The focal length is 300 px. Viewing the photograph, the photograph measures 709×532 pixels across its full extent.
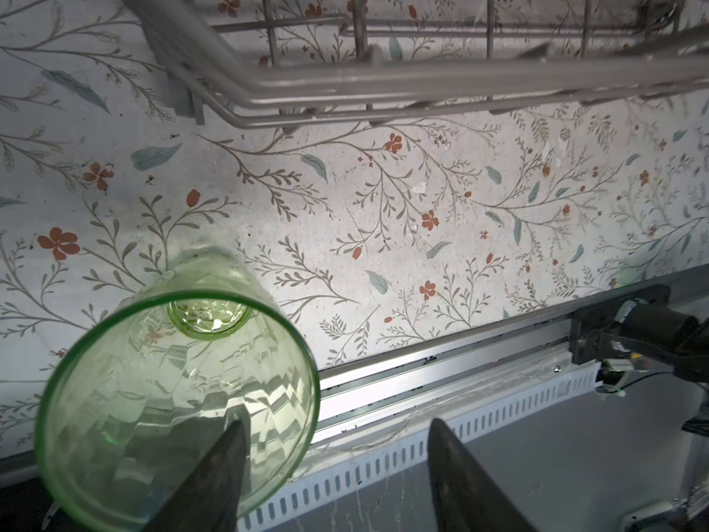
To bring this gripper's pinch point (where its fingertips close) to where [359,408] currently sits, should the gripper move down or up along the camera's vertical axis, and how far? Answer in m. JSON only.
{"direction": "down", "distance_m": 0.080}

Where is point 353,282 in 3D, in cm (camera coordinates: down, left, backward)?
(1.4, 0.2, -26.5)

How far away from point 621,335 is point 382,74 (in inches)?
19.82

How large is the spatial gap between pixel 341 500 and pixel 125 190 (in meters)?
0.323

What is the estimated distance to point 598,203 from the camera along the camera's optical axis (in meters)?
0.379

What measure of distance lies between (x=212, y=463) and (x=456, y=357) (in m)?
0.305

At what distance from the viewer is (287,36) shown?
0.207 m

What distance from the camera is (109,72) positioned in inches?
6.72

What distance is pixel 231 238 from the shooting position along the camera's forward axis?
216 millimetres

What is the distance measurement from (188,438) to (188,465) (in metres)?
0.012

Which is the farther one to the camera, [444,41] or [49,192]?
[444,41]

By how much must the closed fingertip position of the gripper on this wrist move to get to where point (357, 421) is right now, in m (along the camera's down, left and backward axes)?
(0.093, -0.009, -0.202)

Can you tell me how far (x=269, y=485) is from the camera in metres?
0.106

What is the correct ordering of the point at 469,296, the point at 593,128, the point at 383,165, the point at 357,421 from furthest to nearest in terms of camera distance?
the point at 593,128 > the point at 469,296 > the point at 357,421 > the point at 383,165

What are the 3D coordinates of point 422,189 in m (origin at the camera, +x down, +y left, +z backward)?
(-0.065, -0.061, -0.276)

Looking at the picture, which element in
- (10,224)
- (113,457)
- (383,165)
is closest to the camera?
(113,457)

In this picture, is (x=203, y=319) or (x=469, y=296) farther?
(x=469, y=296)

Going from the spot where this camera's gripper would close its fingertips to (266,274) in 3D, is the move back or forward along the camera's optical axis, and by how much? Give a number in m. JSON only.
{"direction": "forward", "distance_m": 0.138}

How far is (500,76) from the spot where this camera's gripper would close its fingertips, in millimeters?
119

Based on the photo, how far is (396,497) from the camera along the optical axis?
0.332 metres

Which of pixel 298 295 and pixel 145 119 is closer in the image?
pixel 145 119

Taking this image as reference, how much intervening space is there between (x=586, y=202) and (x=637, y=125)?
0.364ft

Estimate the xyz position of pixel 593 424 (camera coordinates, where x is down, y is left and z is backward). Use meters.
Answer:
(0.222, -0.354, -0.468)

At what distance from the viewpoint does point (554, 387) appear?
41.1 centimetres

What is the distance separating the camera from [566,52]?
0.313 m

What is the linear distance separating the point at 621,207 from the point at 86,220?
1.813 ft

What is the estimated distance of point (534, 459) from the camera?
42.4 centimetres
